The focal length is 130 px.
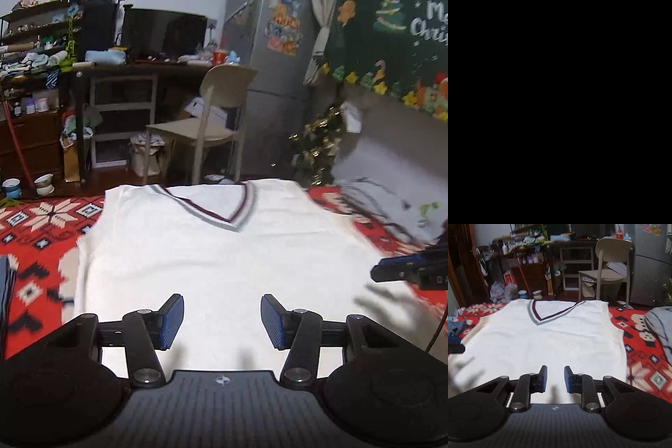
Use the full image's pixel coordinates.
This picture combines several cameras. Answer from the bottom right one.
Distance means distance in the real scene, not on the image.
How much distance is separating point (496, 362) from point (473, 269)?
8.183 feet

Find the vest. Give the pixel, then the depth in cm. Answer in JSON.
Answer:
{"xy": [543, 341], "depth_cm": 28.4}

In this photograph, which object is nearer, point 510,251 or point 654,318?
point 654,318

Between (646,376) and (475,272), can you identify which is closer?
(646,376)

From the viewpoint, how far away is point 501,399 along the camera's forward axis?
6.4 cm

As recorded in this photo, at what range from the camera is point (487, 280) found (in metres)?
1.725

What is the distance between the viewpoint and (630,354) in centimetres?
23.4

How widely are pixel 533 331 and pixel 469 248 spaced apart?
8.264ft

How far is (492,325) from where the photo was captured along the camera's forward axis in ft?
1.176

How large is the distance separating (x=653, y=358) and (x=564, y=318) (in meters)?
0.247

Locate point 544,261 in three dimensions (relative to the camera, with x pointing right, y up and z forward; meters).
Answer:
(-0.203, 1.007, 1.510)

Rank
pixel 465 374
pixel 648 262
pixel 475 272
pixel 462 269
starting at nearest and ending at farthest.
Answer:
pixel 465 374 → pixel 648 262 → pixel 475 272 → pixel 462 269

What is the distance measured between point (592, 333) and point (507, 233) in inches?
88.72

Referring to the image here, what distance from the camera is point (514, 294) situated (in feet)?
5.988

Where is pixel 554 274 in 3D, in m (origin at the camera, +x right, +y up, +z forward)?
(-0.061, 0.770, 1.470)

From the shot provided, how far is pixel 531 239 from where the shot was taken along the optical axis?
4.340ft

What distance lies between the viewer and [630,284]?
1253 millimetres

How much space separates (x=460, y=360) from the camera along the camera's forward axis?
0.258 metres
